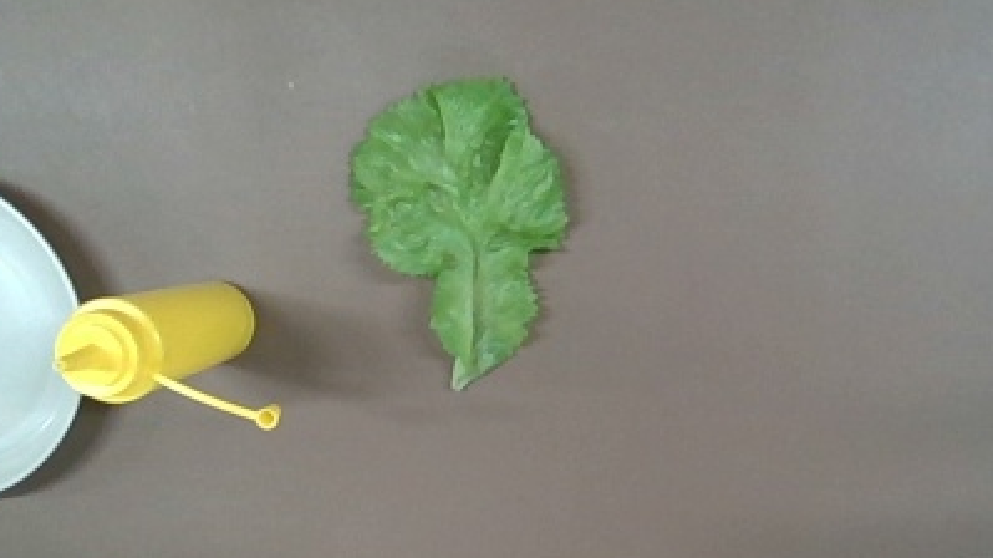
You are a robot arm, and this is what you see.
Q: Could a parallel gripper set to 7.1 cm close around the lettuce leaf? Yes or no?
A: No.
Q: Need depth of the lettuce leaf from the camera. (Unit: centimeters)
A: 53.6 cm.
